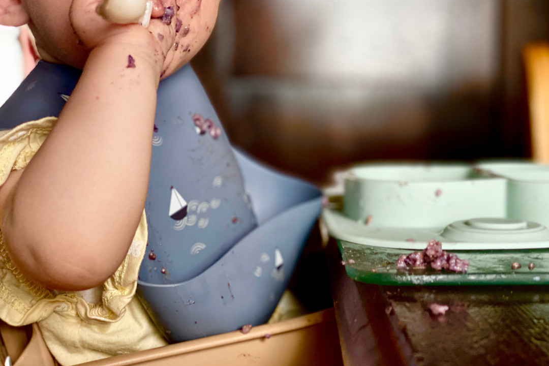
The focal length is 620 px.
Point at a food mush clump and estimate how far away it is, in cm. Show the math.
Pixel: (432, 258)
Opposite edges: (398, 257), (469, 261)
Size in the image = sqrt((469 - 398)**2 + (261 - 257)**2) = 71 px
Actual size ~ 4.2 cm
Distance from the camera = focal length * actual size / size in the image = 620 * 4.2 / 71 = 36.7 cm
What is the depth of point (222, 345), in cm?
40.0
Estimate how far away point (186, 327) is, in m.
0.429
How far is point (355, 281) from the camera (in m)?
0.376
